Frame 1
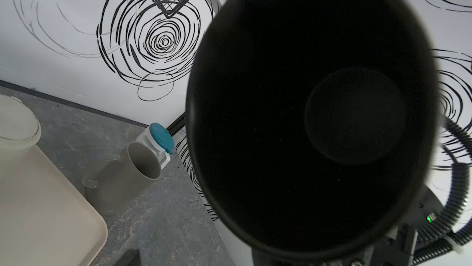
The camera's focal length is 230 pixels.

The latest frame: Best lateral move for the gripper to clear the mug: right.
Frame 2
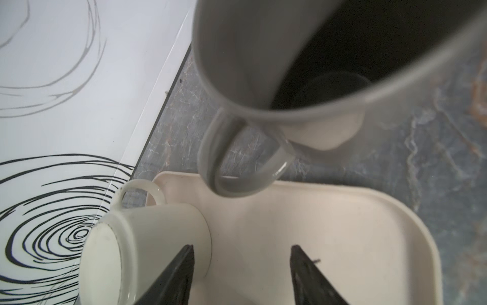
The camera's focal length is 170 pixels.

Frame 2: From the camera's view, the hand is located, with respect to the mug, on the right.
